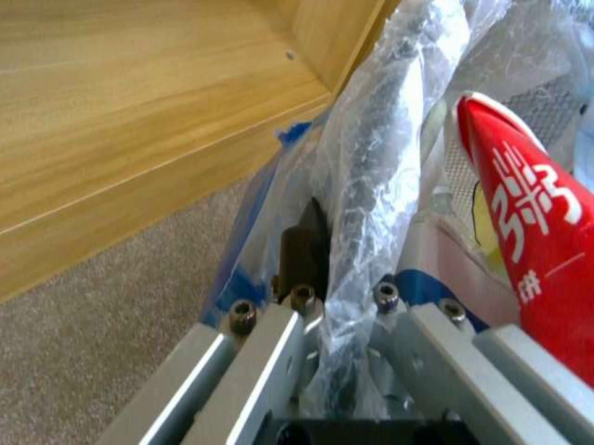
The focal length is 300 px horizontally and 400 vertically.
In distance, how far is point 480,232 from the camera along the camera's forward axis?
15.7 centimetres

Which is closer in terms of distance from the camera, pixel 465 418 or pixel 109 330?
pixel 465 418

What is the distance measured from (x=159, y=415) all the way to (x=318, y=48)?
46.4 cm

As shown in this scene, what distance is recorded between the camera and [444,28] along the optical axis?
12.0cm

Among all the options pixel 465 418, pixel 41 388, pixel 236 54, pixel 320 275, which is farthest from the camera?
pixel 236 54

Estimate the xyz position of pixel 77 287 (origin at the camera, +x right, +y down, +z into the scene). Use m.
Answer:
(-0.217, 0.046, 0.296)

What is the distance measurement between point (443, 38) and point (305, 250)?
8.5 centimetres

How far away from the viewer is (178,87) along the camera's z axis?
337mm

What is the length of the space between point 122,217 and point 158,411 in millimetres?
280

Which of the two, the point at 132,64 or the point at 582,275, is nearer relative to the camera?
the point at 582,275

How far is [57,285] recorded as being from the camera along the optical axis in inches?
11.41

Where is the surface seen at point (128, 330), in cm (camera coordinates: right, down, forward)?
(-16.8, 8.0, 30.1)

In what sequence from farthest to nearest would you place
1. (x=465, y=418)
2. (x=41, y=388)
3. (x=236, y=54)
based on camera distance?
(x=236, y=54), (x=41, y=388), (x=465, y=418)

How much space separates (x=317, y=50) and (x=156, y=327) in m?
0.365

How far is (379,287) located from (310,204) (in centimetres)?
4.3

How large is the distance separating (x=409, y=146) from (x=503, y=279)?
7.9 cm

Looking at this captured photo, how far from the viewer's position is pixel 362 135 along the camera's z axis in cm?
10.8

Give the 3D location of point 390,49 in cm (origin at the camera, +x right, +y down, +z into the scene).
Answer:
(3.7, -5.1, 11.7)

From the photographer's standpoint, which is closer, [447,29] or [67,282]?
[447,29]

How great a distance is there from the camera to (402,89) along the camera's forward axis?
0.362 feet

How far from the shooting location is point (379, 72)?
115 mm

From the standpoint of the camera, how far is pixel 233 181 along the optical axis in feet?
1.340

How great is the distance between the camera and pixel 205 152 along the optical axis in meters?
0.324
